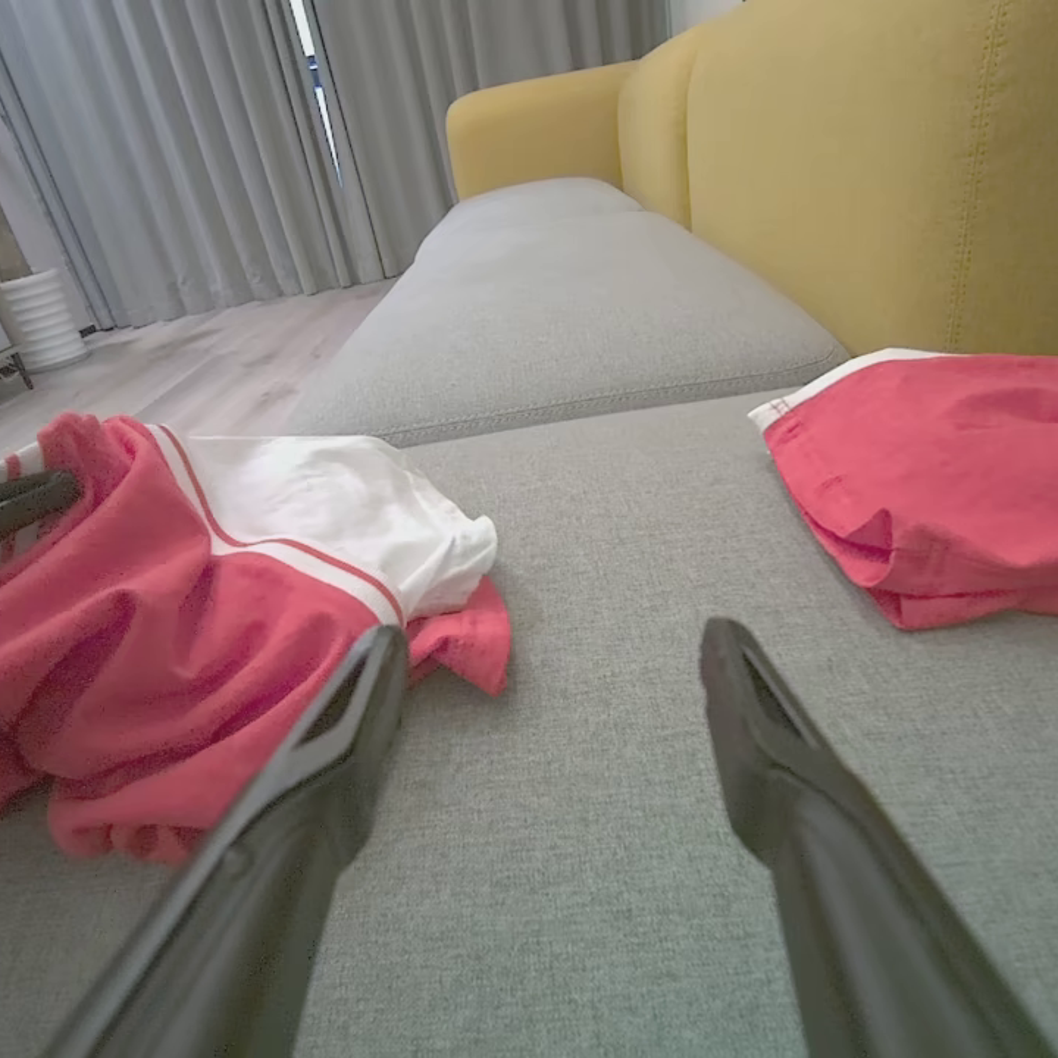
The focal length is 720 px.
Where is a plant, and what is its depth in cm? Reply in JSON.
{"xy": [3, 247], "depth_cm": 285.5}
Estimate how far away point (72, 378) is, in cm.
276.7
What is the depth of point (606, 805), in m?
0.203
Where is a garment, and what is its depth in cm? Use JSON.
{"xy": [108, 670], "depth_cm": 18.8}
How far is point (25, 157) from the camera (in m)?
3.253
